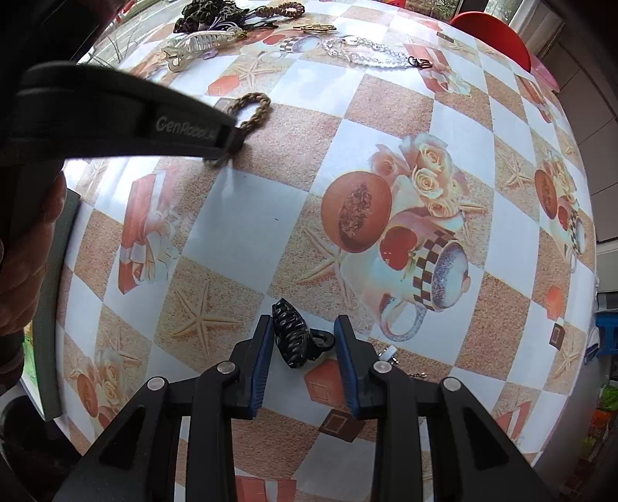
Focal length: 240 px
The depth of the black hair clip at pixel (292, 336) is 0.116 metres.
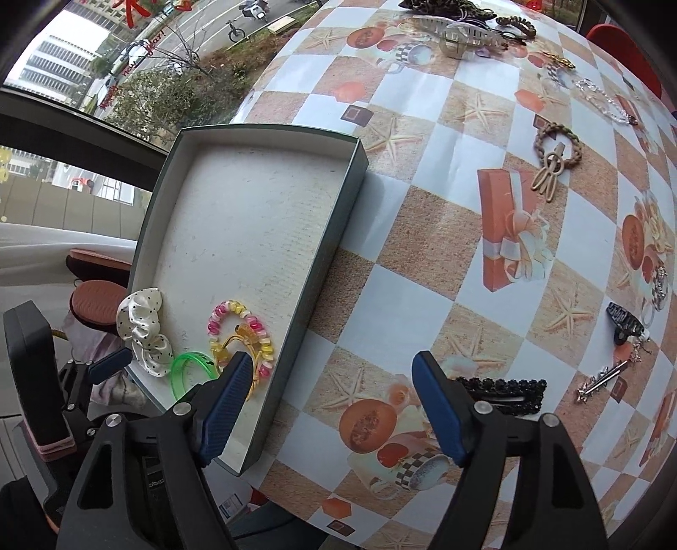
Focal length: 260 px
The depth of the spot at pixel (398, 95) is 0.185 metres.
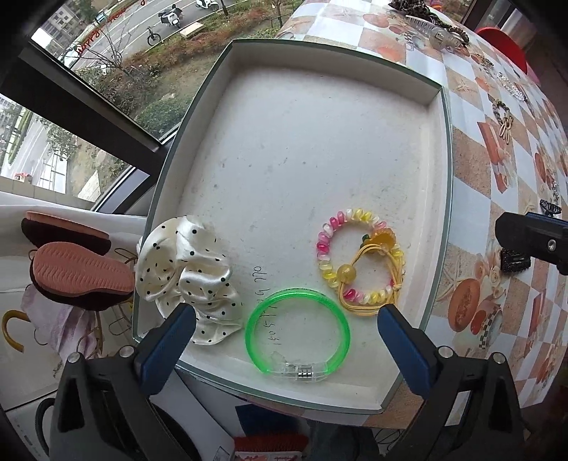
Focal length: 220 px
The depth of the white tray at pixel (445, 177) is 0.134 metres.
